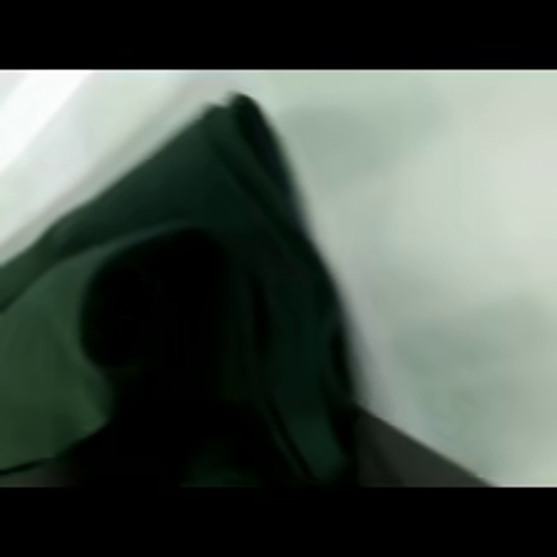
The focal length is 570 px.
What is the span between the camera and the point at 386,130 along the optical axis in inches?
5.73

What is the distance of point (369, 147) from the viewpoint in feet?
0.488

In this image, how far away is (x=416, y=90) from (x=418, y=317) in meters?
0.056

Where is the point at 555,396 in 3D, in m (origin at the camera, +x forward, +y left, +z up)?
(0.132, -0.073, -0.020)

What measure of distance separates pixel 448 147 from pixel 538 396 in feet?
0.206

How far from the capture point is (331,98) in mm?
152

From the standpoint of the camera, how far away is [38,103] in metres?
0.216

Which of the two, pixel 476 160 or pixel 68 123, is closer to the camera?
pixel 476 160

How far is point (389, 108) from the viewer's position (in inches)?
5.69

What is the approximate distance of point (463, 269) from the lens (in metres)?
0.142

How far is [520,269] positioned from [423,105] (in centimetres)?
4.6

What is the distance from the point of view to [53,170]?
0.722 feet

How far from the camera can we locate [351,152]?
149 millimetres

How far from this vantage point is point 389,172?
144mm

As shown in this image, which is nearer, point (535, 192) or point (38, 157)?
point (535, 192)

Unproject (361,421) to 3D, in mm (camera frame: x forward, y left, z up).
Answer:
(172, -36, -33)

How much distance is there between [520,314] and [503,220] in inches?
0.90

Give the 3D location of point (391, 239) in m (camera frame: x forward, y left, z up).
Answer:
(0.147, -0.039, 0.018)

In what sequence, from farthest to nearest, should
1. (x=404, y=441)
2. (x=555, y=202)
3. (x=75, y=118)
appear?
(x=75, y=118)
(x=404, y=441)
(x=555, y=202)

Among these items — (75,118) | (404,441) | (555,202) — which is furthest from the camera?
(75,118)

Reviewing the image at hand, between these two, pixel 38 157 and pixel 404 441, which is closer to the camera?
pixel 404 441

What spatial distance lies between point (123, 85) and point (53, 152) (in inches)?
1.71
